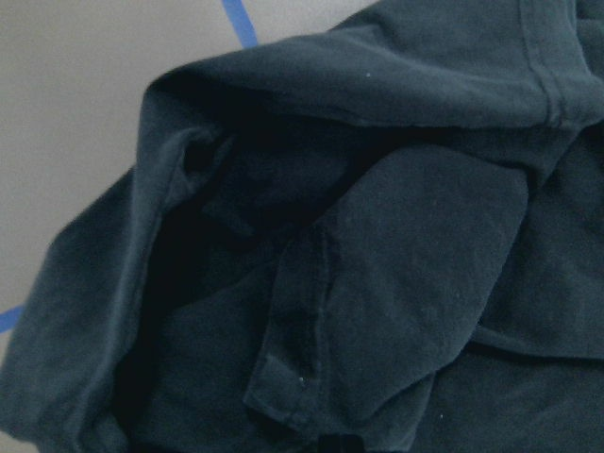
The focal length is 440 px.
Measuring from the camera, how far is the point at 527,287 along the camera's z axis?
199mm

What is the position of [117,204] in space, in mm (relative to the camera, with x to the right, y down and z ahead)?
(-85, -9, 199)

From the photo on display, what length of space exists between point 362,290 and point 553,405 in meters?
0.105

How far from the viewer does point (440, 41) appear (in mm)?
196

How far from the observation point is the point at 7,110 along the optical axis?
24.0 cm

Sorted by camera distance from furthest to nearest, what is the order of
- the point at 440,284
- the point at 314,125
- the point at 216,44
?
the point at 216,44
the point at 314,125
the point at 440,284

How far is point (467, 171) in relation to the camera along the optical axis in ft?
0.629

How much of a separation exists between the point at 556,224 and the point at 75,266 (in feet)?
0.715

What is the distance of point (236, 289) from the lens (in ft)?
0.650

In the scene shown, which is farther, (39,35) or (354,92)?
(39,35)

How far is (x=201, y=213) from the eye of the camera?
21.3cm

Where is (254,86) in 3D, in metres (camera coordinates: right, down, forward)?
(-0.021, -0.059, 0.184)

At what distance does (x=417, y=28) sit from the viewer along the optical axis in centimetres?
19.6

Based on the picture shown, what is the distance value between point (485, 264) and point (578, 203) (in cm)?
6.4

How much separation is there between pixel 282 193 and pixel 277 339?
0.224 feet

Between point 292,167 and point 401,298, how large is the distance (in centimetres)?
7.9

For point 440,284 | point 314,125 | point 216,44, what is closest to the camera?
point 440,284

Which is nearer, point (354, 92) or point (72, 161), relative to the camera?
point (354, 92)

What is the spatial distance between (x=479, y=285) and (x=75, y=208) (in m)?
0.209

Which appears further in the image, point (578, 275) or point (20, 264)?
point (20, 264)

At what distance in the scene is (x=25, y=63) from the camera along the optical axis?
0.240m

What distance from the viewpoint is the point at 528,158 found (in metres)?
0.200

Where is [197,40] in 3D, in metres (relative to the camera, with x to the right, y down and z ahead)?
(-0.057, -0.100, 0.237)
